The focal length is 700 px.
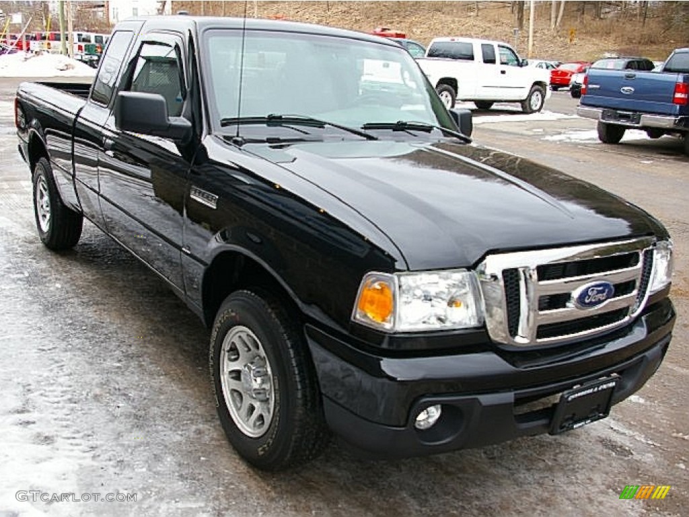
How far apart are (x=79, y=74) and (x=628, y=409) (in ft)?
103

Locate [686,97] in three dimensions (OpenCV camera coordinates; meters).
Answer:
(5.98, -2.82, 12.29)

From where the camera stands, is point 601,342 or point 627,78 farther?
point 627,78

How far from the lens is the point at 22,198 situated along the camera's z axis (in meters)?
7.46

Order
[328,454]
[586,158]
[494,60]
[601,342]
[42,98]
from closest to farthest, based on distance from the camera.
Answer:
[601,342]
[328,454]
[42,98]
[586,158]
[494,60]

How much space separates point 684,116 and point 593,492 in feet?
37.2

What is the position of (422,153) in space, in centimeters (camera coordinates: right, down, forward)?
(37, -51, 339)

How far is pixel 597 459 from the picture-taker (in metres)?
3.18

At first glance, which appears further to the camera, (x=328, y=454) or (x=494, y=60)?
(x=494, y=60)

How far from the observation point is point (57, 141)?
5133 millimetres

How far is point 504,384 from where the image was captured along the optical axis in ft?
7.63

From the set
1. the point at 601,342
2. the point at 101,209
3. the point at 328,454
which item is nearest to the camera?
the point at 601,342

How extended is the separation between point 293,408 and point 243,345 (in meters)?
0.46

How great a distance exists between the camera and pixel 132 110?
3.15 metres

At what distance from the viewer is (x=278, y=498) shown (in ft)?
9.03

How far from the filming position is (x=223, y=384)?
3051mm

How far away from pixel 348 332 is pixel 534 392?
0.67 metres

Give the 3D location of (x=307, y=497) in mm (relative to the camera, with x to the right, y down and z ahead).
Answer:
(-147, 942, 2777)

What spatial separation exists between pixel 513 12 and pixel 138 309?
2621 inches

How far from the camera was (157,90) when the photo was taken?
394cm

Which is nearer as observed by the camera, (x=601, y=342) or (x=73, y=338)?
(x=601, y=342)

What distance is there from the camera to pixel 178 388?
11.8 feet

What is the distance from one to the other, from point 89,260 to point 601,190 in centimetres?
394
